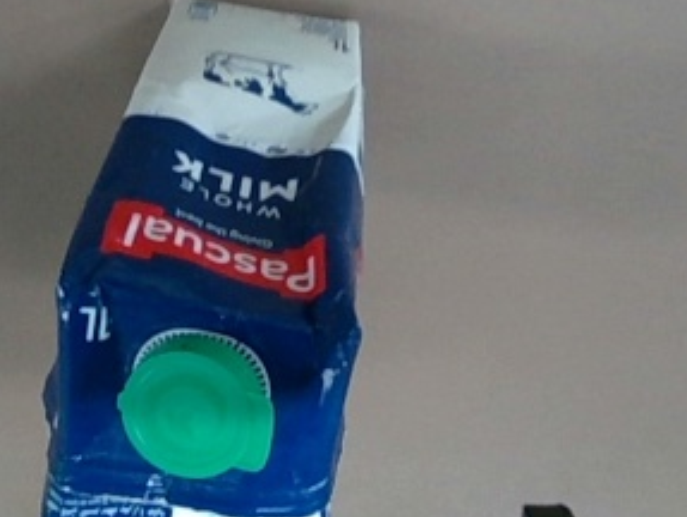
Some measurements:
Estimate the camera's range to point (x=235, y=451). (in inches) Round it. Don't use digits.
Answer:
eight inches
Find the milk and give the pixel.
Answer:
(x=209, y=326)
